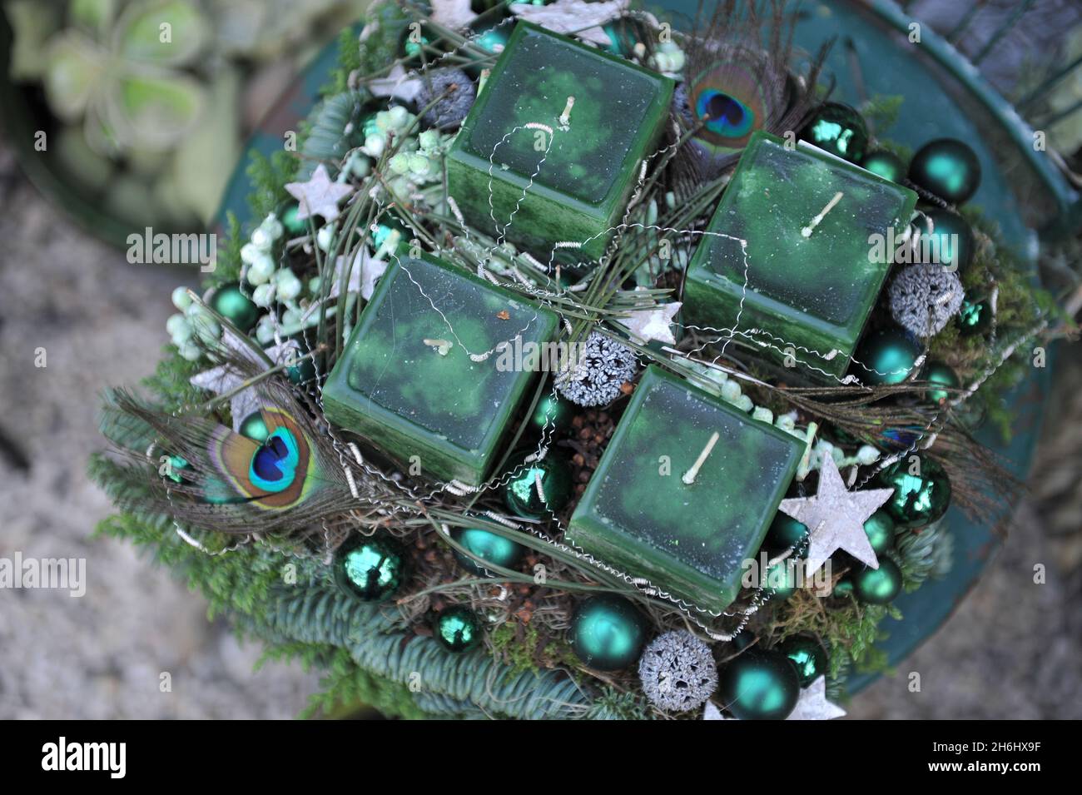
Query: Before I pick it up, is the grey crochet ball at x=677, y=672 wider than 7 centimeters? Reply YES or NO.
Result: NO.
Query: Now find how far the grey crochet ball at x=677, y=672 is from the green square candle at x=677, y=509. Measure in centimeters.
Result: Approx. 6.9 centimeters.
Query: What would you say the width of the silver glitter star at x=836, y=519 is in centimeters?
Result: Approx. 4.3 centimeters.
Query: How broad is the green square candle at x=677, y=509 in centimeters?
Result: Approx. 6.8 centimeters.
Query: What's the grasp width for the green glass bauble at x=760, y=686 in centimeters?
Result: Approx. 3.3 centimeters.
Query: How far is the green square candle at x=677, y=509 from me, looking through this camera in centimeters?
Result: Approx. 58.9 centimeters.
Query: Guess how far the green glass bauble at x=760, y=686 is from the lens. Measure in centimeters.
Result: Approx. 61.3 centimeters.
